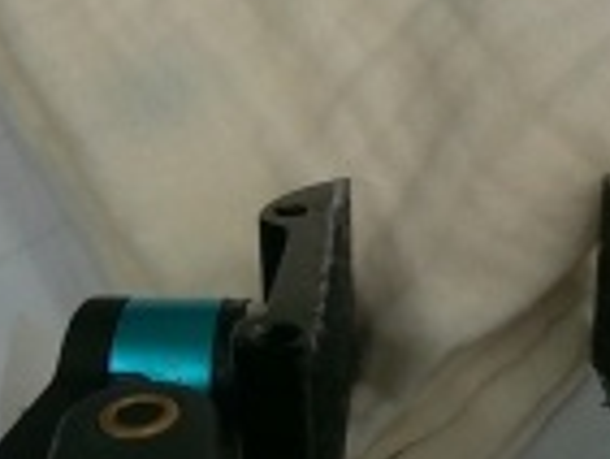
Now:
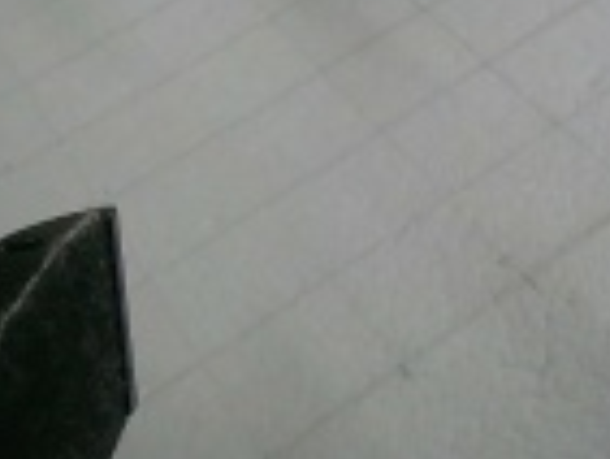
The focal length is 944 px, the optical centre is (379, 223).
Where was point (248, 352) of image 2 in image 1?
hidden
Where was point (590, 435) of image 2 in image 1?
out of view
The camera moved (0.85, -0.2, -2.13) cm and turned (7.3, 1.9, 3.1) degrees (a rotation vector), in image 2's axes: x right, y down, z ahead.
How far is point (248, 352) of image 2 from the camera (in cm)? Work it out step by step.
Same point in image 1: hidden, so can't triangulate
Depth ≈ 14.6 cm
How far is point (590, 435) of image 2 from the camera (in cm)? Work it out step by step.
Same point in image 1: out of view, so can't triangulate
Depth ≈ 13.0 cm
